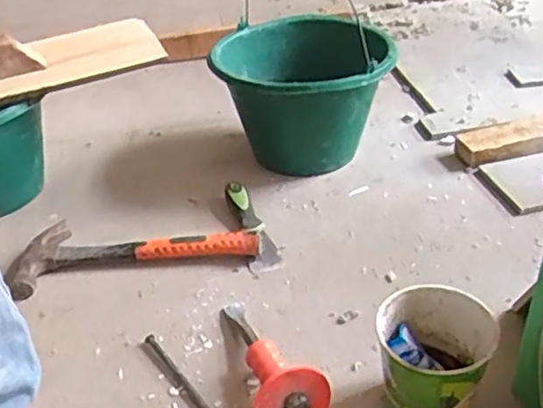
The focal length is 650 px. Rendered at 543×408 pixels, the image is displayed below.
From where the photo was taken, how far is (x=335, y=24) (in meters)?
1.010

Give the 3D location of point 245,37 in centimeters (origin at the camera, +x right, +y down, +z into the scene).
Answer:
(-4.3, -27.8, 109.0)

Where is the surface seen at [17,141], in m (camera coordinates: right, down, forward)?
(-0.363, -0.089, 0.924)

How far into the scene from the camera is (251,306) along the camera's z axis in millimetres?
785

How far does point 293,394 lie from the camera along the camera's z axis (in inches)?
24.00

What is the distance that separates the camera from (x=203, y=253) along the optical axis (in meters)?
0.848

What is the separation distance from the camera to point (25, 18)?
89.85 inches

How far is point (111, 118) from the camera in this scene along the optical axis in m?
1.247

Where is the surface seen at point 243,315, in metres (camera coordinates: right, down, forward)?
(-0.033, 0.131, 0.757)

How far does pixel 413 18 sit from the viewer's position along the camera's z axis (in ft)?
5.168

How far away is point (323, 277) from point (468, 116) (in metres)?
0.489

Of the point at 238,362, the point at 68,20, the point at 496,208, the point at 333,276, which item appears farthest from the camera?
the point at 68,20

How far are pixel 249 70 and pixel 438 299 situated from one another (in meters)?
0.571

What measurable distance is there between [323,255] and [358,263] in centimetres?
5.1

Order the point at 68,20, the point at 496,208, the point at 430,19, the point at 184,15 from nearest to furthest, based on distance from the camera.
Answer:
the point at 496,208, the point at 430,19, the point at 184,15, the point at 68,20

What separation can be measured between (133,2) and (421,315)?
1.776 metres

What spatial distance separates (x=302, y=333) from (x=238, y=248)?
15.4 centimetres

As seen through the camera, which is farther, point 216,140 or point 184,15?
point 184,15

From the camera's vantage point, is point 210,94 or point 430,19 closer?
point 210,94

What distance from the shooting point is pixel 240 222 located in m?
0.911

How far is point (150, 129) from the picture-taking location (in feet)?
3.957

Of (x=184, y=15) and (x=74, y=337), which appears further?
(x=184, y=15)

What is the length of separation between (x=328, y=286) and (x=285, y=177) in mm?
264
